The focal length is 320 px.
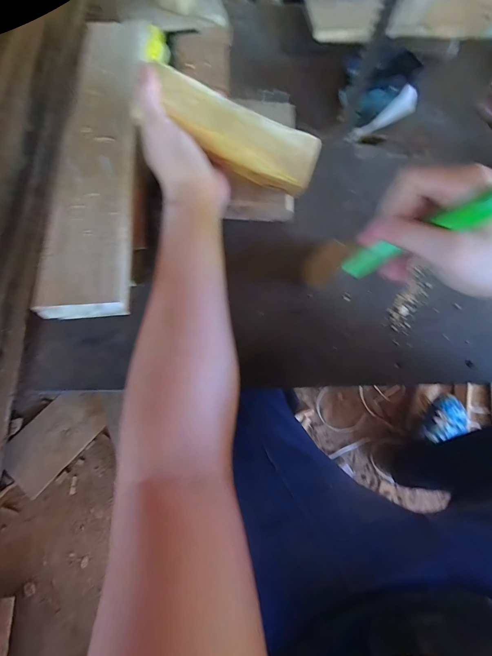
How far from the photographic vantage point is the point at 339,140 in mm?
425

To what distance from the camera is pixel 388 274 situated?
30.0 centimetres

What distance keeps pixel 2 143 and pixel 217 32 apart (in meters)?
0.93

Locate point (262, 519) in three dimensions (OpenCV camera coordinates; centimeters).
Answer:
(2.0, 23.2, 39.2)

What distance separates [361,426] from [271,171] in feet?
2.88

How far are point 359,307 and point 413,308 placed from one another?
57 millimetres

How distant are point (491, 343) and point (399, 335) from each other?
93mm

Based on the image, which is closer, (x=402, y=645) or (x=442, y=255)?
(x=442, y=255)

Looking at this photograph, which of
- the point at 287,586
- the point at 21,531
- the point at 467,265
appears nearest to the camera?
the point at 467,265

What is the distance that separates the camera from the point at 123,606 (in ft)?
0.56

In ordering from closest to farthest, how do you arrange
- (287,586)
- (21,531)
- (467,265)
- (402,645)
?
(467,265)
(402,645)
(287,586)
(21,531)

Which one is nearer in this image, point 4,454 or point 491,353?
point 491,353

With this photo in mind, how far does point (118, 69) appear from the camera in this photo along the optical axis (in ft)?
1.25

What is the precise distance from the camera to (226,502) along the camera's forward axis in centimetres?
22.4

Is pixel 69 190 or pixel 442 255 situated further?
pixel 69 190

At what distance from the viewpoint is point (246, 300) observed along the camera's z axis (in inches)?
13.25

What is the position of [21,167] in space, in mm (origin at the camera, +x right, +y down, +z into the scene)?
(-733, -521, 1050)

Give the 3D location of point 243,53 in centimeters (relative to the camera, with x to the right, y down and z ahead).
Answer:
(-0.3, -42.7, 50.1)

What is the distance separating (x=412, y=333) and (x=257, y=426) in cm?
23.2

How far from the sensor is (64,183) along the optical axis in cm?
29.6

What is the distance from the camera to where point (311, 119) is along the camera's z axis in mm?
441

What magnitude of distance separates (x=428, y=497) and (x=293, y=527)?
0.72 metres

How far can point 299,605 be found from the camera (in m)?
0.35
